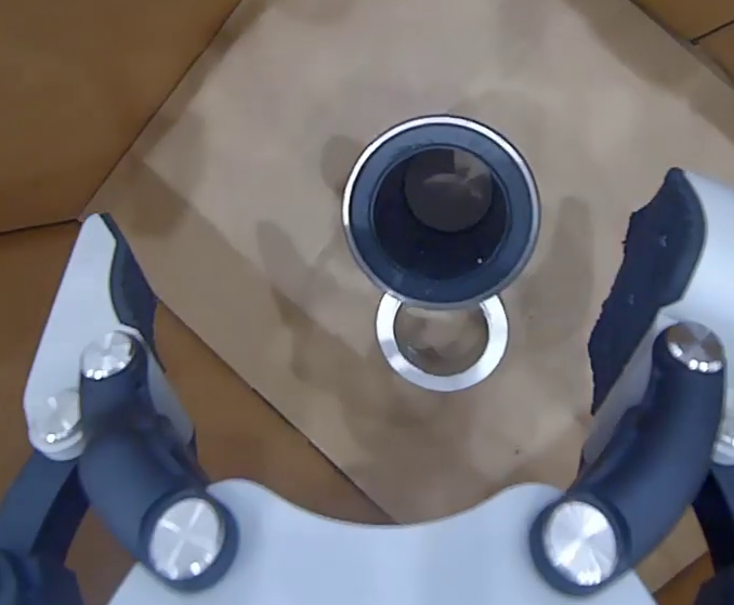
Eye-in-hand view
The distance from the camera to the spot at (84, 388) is 3.4 inches.
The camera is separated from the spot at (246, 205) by 8.3 inches.
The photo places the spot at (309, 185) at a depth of 8.0 inches.
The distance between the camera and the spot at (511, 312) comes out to 7.9 inches.
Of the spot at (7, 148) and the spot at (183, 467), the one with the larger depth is the spot at (7, 148).
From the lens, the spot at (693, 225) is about 3.0 inches away.
